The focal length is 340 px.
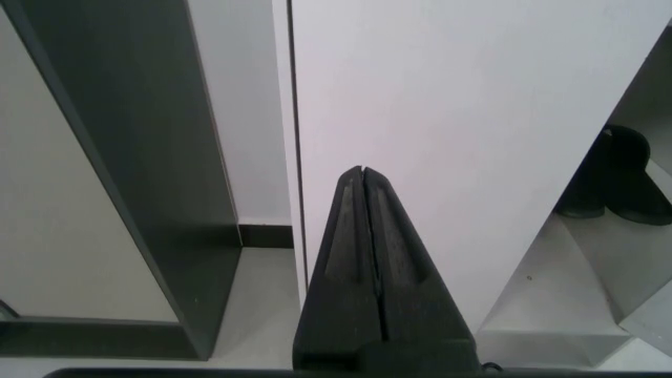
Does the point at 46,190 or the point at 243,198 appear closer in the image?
the point at 46,190

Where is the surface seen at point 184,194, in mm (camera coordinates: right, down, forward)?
(-196, 4, 463)

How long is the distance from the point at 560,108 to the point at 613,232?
15.10 inches

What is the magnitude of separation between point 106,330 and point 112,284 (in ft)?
0.456

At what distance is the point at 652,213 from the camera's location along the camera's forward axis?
36.4cm

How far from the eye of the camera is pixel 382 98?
0.826ft

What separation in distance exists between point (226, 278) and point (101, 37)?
45.4 cm

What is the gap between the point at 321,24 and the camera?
0.725 feet

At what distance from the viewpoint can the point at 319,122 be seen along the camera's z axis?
0.267 metres

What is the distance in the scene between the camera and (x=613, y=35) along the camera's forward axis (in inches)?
8.55

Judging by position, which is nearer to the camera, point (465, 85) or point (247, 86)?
point (465, 85)

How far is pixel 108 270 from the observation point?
40.6cm

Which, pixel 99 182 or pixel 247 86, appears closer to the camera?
pixel 99 182

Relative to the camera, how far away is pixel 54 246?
1.249 feet

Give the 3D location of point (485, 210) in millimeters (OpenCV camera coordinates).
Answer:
(140, 17, 320)

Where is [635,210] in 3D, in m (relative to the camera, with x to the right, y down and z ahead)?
(0.322, 0.020, 0.369)

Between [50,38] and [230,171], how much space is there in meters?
0.382

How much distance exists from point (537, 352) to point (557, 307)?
101mm

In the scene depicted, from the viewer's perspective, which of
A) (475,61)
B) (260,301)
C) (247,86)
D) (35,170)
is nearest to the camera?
(475,61)

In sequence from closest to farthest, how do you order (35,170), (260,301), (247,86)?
1. (35,170)
2. (247,86)
3. (260,301)

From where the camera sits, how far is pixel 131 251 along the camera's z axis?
1.250ft

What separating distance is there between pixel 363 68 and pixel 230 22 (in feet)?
1.008

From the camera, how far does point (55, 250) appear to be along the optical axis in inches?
15.17
